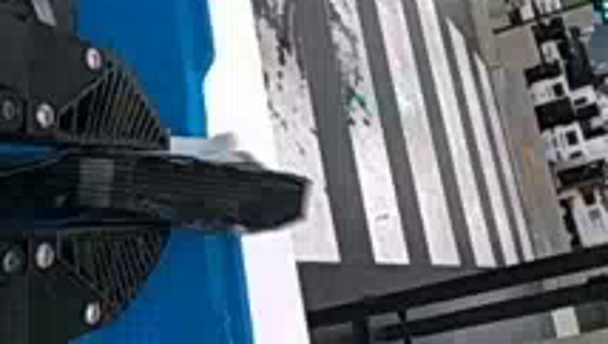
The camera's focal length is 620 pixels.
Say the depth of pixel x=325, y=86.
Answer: about 2.571 metres
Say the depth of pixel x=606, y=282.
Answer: about 1.952 metres
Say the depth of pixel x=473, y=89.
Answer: about 5.375 metres
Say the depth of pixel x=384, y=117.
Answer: about 3.096 metres
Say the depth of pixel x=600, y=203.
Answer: about 7.527 metres
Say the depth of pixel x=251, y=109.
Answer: about 0.483 metres
